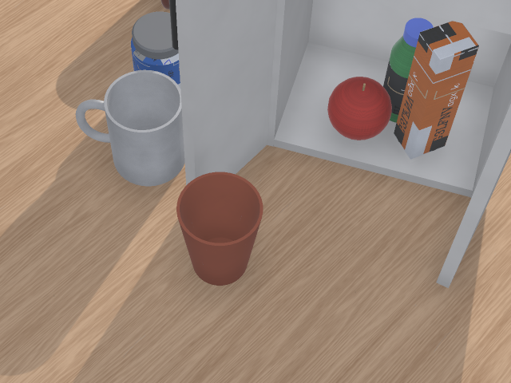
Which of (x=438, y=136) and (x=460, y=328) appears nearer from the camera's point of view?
(x=460, y=328)

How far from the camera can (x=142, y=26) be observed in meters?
1.037

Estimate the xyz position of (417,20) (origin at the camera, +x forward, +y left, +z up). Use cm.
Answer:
(100.7, -17.1, 18.0)

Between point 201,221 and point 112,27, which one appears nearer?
point 201,221

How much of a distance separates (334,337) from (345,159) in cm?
21.3

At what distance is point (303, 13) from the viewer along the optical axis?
104.5cm

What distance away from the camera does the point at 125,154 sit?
3.340 feet

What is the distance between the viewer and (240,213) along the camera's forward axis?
3.217 ft

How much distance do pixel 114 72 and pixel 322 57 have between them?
0.250 metres

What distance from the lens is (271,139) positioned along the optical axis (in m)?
1.085

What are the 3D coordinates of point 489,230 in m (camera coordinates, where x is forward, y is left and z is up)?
(1.044, -0.254, -0.043)

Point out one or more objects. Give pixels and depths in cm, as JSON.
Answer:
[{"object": "mug", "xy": [141, 111], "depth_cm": 107.4}, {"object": "box", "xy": [434, 88], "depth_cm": 96.9}]

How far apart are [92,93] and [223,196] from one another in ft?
0.834

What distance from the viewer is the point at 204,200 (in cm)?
96.9

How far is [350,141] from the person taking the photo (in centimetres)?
108.6

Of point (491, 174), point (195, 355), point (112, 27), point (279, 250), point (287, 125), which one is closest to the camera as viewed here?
point (491, 174)

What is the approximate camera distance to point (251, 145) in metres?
1.058

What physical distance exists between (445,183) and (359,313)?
0.606 ft
